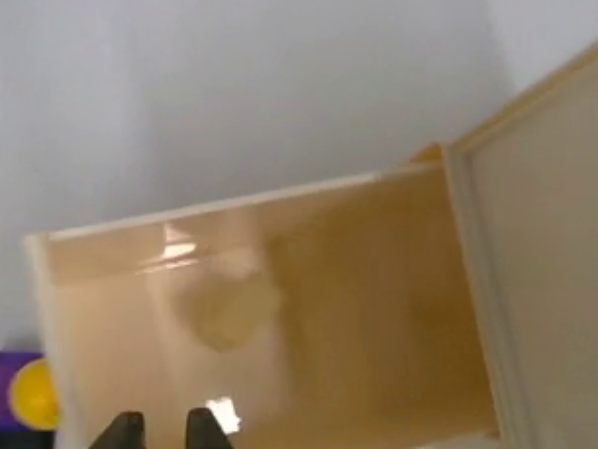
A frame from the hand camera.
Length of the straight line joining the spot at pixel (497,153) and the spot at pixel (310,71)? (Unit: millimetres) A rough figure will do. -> It comes to 210 mm.
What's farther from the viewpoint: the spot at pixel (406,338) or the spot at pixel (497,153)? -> It would be the spot at pixel (406,338).
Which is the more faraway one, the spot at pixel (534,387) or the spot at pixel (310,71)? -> the spot at pixel (310,71)
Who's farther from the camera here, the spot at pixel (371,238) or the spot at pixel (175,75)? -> The spot at pixel (175,75) sits farther back.
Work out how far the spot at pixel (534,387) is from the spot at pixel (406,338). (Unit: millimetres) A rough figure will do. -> Roughly 90 mm in a straight line.
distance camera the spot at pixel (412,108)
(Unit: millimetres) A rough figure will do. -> Maybe 403 mm.
